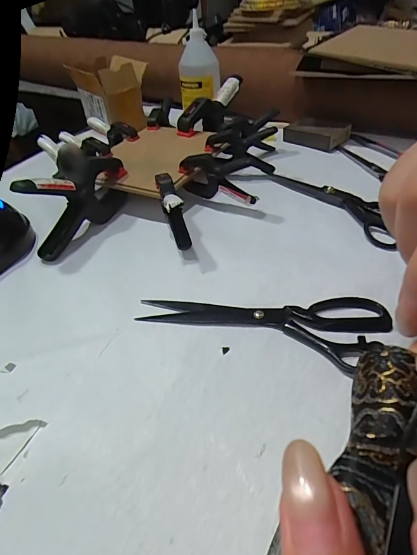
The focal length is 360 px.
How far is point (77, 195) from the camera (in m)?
0.452
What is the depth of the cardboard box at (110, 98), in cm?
74.1
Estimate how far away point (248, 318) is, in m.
0.355
